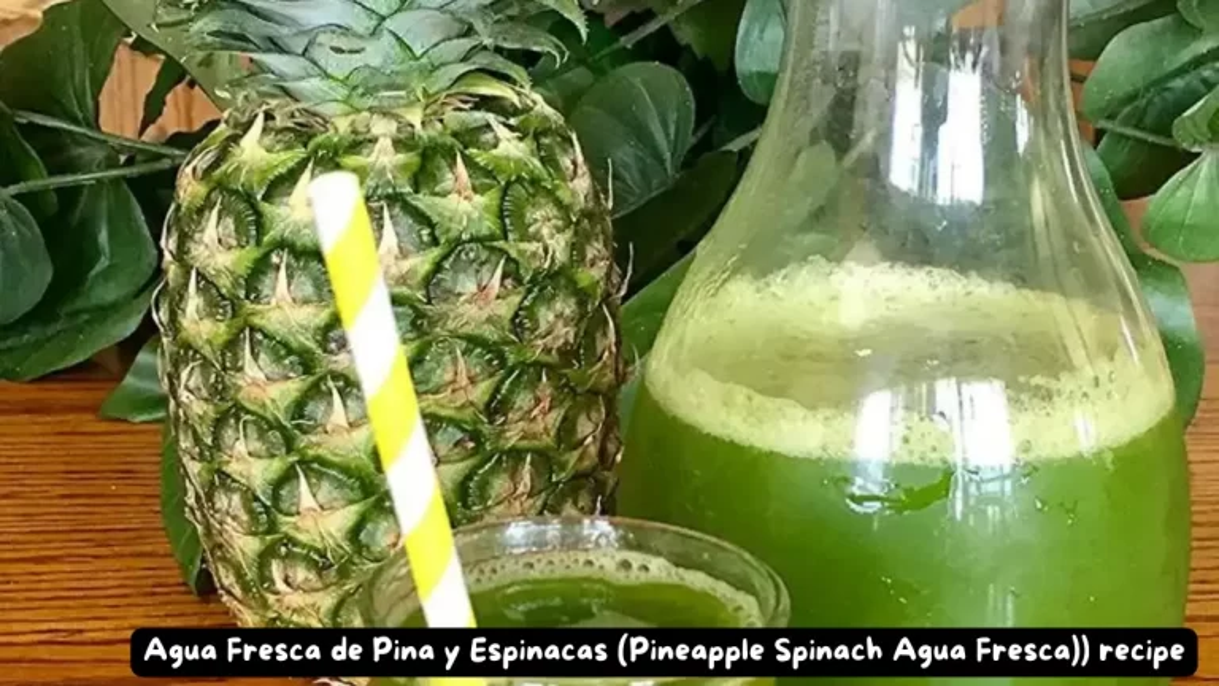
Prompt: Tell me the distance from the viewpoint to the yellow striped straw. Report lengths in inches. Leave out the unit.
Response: 19.8

